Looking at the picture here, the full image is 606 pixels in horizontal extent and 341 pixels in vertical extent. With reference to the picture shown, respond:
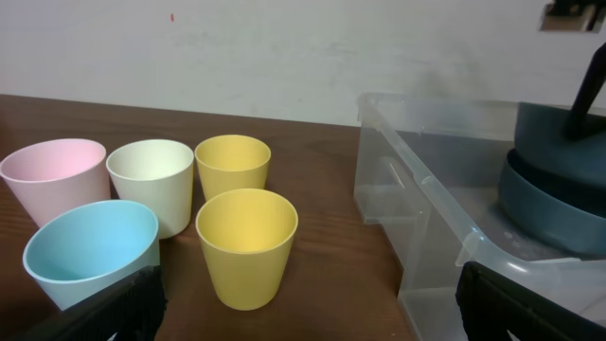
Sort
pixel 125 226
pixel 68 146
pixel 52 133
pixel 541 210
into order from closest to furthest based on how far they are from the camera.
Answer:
1. pixel 125 226
2. pixel 68 146
3. pixel 541 210
4. pixel 52 133

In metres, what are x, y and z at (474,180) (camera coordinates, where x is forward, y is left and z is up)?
(0.448, -0.248, -0.013)

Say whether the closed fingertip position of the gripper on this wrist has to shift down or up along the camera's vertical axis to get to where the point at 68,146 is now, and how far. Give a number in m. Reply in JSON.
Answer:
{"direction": "up", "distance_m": 0.058}

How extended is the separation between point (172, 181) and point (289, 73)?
0.35 metres

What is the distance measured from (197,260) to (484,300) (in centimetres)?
27.1

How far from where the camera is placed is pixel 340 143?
551 millimetres

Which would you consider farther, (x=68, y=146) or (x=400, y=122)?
(x=400, y=122)

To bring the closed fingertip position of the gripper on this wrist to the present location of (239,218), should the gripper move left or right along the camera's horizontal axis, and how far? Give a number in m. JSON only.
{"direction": "left", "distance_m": 0.057}

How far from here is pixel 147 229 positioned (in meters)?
0.23

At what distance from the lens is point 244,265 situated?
217 millimetres

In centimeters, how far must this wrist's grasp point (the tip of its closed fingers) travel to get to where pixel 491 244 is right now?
12.3

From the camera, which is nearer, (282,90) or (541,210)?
(541,210)

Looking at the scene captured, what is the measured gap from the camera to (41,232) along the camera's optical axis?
203 mm

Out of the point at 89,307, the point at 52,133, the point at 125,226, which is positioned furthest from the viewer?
the point at 52,133

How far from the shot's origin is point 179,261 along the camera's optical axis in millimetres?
297

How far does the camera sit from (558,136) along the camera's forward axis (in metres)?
0.31

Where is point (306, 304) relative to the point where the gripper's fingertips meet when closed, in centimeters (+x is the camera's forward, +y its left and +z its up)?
(17.8, -0.2, -8.5)

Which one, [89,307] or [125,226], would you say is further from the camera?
[125,226]

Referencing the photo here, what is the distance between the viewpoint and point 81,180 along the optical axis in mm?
267

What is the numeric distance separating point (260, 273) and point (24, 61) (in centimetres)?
62.2

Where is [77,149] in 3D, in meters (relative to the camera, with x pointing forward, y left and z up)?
(0.303, 0.227, 0.022)

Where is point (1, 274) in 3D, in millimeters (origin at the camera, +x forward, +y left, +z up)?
(267, 265, -90)

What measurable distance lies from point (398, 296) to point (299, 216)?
5.57 inches

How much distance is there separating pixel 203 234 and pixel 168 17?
0.44 metres

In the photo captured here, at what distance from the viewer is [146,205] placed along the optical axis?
0.914 feet

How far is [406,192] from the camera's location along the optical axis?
266 mm

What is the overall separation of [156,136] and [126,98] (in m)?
0.15
